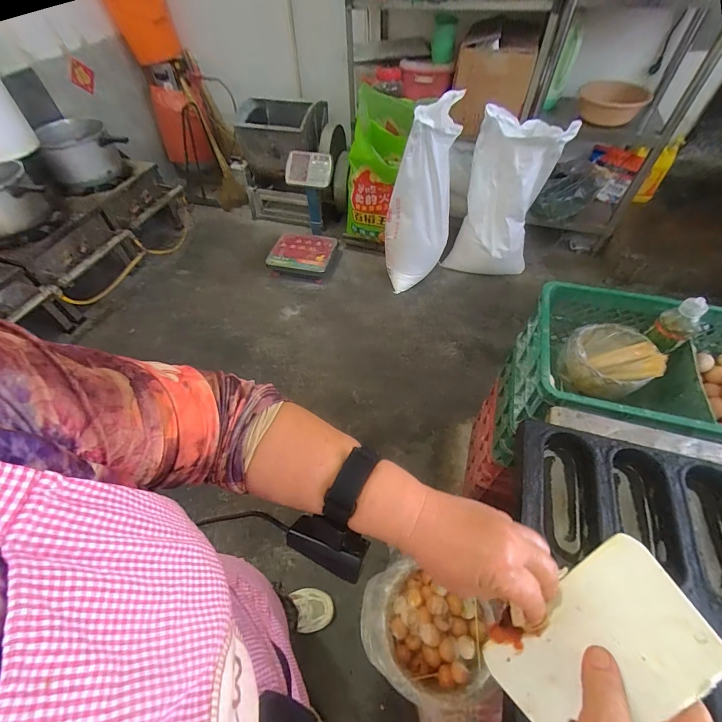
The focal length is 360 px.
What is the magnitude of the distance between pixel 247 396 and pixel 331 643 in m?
1.03

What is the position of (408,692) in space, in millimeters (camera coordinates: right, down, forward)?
(103, 719, 774)

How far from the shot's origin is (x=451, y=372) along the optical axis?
4.951ft

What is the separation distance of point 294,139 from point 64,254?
1.19 metres

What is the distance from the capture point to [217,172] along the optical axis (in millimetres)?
2275

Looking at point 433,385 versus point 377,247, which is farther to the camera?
point 377,247

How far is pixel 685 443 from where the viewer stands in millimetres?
584

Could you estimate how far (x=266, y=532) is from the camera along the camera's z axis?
1180 millimetres

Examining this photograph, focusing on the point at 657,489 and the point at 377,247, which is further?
the point at 377,247

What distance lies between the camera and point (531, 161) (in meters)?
1.49

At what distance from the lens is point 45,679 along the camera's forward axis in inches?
5.40

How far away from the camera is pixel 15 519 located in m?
0.15

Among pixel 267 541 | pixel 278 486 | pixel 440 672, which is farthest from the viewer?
pixel 267 541

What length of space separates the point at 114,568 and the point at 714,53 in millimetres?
2320

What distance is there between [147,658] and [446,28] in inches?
90.59

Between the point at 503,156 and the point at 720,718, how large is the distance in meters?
1.74

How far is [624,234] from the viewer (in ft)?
5.91

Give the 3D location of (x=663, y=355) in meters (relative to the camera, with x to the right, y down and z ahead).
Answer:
(0.653, -0.012, 0.768)

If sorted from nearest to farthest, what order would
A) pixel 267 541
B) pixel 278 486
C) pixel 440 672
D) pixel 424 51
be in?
pixel 278 486 → pixel 440 672 → pixel 267 541 → pixel 424 51

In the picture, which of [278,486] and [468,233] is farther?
[468,233]

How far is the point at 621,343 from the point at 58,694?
102.7 centimetres

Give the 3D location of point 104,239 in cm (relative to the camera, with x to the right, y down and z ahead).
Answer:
(-117.9, -55.9, 164.2)

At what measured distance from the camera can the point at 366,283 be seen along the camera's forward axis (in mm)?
1930
